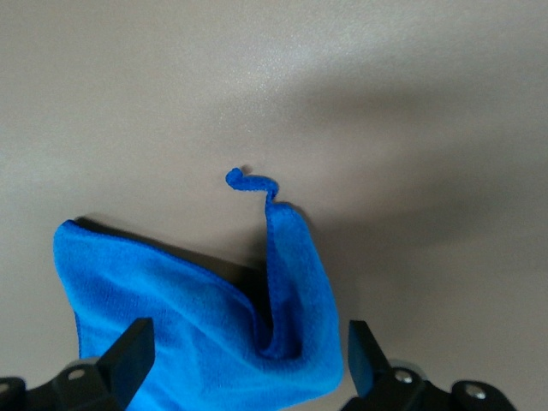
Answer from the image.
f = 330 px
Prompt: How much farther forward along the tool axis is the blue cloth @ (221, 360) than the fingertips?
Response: 5 centimetres

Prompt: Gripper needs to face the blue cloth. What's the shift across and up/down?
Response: left 3 centimetres / down 5 centimetres

